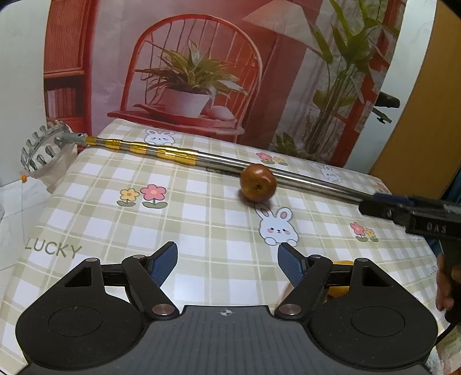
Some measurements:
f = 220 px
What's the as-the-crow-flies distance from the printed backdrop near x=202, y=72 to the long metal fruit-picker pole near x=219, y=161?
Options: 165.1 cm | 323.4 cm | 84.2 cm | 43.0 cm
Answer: 43.0 cm
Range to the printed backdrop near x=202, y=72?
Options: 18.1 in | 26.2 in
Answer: 26.2 in
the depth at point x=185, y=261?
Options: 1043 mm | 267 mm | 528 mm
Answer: 267 mm
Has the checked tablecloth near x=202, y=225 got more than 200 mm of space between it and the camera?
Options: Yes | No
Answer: Yes
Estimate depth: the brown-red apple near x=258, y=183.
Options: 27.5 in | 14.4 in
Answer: 14.4 in
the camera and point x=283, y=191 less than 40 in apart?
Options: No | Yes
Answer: Yes
